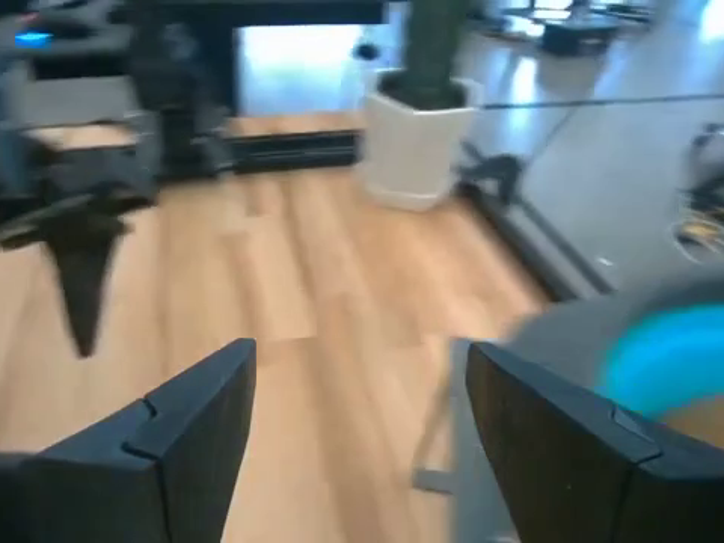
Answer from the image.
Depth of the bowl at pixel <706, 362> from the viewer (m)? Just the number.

0.208

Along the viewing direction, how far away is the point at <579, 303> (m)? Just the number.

0.178

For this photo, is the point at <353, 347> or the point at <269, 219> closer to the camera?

point at <353, 347>

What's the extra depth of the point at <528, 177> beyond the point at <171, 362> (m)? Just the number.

2.034

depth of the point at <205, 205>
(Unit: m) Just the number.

0.605

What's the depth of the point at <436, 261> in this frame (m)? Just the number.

0.566

